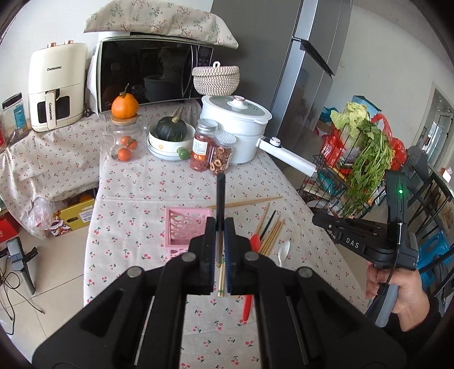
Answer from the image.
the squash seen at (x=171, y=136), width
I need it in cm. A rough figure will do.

10 cm.

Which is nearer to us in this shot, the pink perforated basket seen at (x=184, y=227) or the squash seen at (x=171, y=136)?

The pink perforated basket.

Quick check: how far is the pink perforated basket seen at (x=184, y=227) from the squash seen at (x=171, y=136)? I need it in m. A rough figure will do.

0.29 m.

